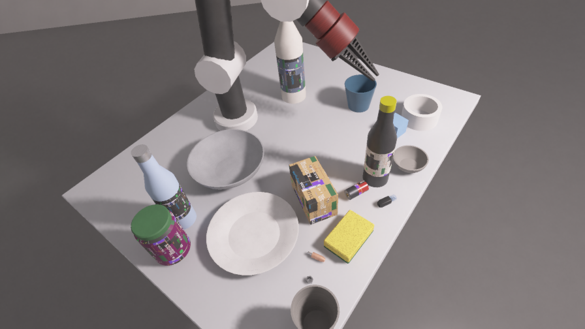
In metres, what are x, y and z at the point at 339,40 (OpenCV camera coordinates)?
(0.095, -0.251, 0.657)

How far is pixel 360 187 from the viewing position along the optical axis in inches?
28.90

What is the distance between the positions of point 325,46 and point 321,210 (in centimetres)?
34.3

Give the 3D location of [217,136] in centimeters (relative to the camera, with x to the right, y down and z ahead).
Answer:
(-19.9, -7.4, 86.4)

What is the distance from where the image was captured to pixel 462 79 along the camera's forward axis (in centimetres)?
225.4

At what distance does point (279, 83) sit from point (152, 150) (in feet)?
1.460

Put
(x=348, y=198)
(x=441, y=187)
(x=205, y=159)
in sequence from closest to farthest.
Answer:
(x=348, y=198), (x=205, y=159), (x=441, y=187)

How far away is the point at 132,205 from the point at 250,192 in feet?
0.952

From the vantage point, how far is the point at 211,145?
0.861 metres

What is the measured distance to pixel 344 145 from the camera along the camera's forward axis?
2.816 feet

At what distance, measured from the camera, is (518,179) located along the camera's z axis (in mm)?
1682

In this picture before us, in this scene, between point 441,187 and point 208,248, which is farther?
point 441,187

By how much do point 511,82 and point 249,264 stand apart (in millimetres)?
2319

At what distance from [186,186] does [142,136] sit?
1558 millimetres

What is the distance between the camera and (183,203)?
68.7 cm

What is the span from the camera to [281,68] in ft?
2.975

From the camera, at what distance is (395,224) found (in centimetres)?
69.4

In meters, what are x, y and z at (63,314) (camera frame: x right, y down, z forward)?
(-1.010, 0.662, 1.427)

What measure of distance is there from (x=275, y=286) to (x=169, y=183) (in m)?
0.288

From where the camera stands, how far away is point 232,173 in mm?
822

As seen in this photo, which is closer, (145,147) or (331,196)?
(145,147)

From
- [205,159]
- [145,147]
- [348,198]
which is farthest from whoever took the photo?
[205,159]

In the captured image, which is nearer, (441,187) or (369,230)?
(369,230)
